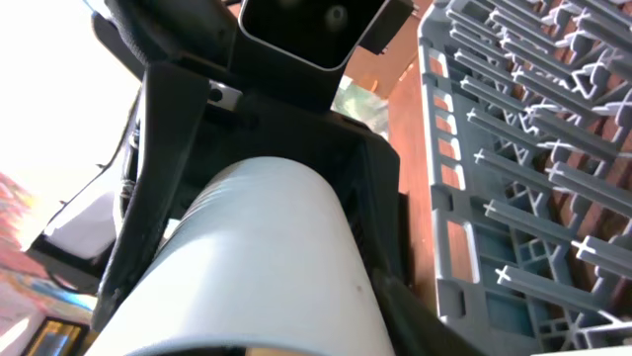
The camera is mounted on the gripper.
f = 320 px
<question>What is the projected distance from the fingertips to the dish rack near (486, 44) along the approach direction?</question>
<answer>About 14.9 in, forward only.</answer>
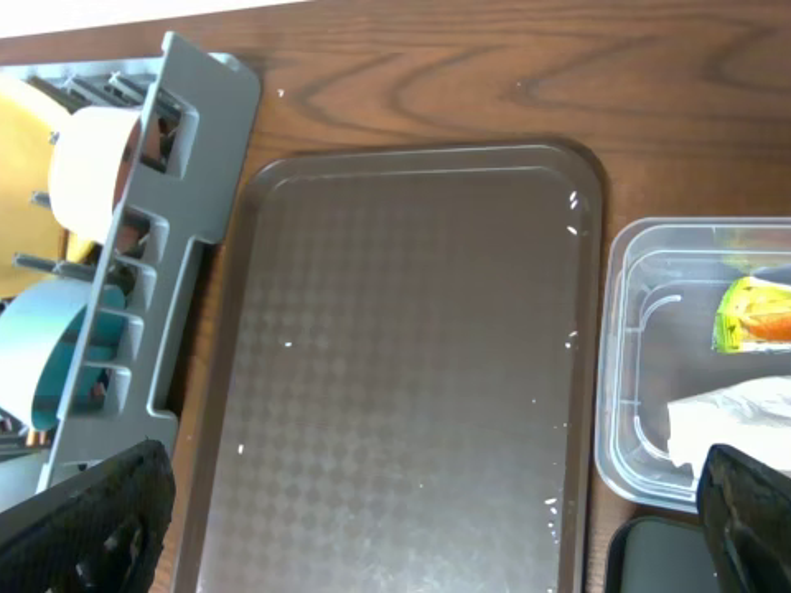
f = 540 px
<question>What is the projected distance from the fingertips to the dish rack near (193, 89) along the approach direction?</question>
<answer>About 14.9 in, forward only.</answer>
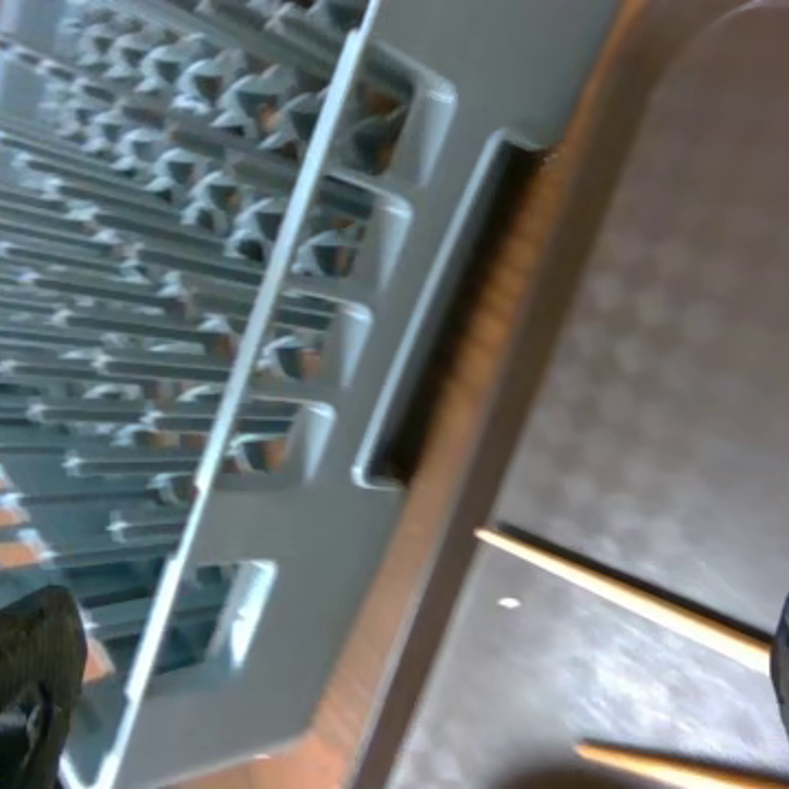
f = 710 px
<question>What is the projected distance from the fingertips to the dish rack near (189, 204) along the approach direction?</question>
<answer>About 13.8 in, forward only.</answer>
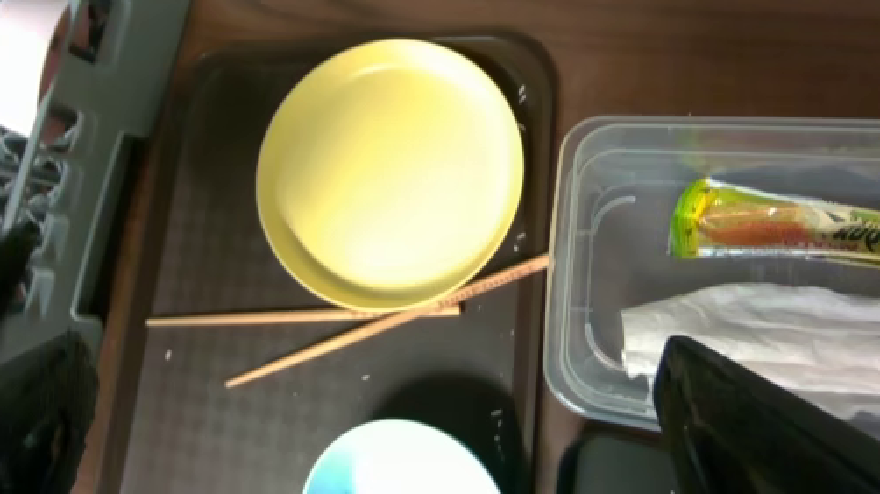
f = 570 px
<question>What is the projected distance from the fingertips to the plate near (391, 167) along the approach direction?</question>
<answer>About 11.4 in, forward only.</answer>
